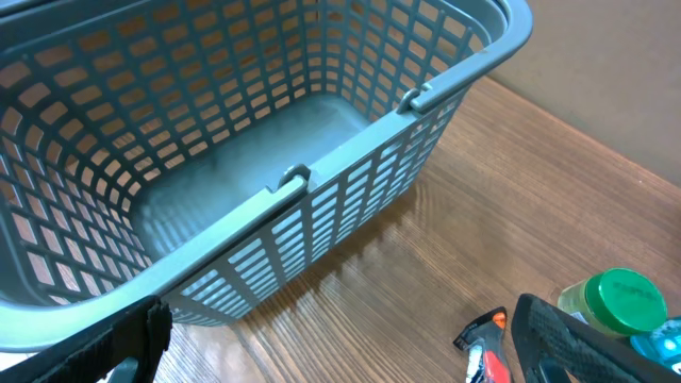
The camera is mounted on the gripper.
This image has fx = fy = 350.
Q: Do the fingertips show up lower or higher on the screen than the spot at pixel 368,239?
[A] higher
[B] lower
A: B
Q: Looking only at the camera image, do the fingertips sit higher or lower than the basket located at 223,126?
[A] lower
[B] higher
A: A
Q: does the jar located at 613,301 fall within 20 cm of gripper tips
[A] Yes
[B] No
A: B
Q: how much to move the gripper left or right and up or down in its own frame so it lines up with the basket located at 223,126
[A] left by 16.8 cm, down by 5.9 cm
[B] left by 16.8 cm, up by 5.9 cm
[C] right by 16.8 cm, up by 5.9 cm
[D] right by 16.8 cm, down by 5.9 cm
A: A
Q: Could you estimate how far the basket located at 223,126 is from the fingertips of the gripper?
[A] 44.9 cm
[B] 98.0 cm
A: A
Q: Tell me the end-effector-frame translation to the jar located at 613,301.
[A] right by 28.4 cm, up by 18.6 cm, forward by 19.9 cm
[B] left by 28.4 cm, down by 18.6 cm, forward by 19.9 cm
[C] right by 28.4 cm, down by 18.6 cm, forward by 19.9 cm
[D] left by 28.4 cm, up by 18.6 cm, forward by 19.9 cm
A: C
